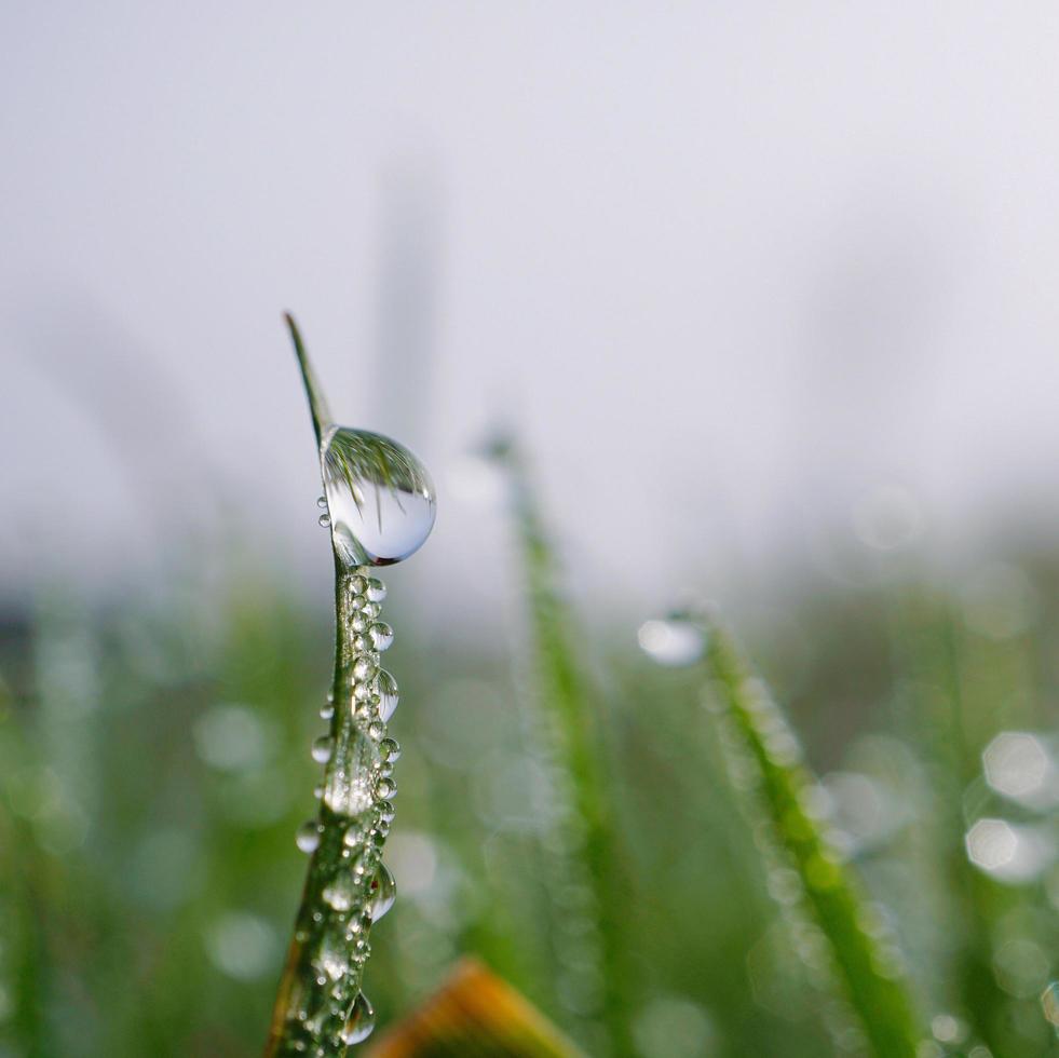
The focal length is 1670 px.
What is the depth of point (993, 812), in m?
0.07
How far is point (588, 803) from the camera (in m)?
0.06
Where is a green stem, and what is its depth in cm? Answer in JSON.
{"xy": [574, 775], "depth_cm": 6.1}
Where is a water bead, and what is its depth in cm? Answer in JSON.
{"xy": [375, 498], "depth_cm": 4.7}
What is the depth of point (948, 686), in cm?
7.8
